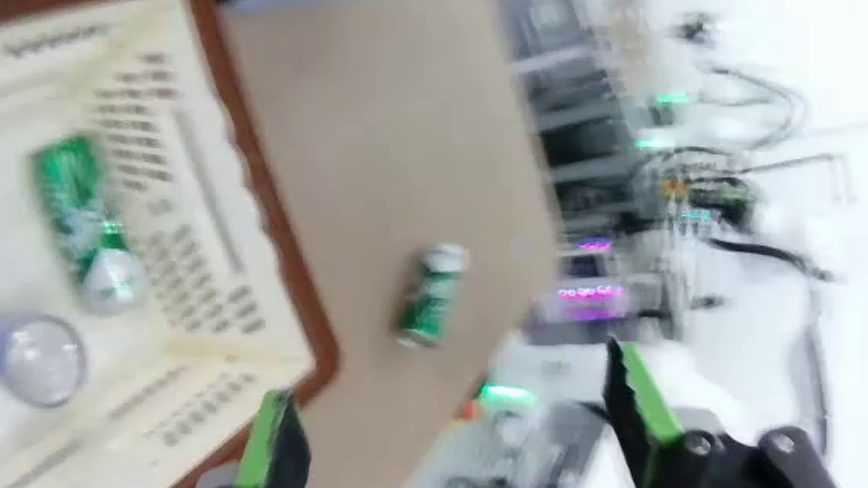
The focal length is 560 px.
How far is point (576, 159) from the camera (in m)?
2.749
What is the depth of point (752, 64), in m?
3.358
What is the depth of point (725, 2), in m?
3.295
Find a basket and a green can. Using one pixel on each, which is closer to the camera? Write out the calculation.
Basket: at (252, 229), depth ≈ 30.9 cm
Green can: at (430, 292), depth ≈ 68.8 cm
Depths: 30.9 < 68.8
Closer to the camera: basket
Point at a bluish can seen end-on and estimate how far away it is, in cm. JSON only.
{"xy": [28, 359], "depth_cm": 23.6}
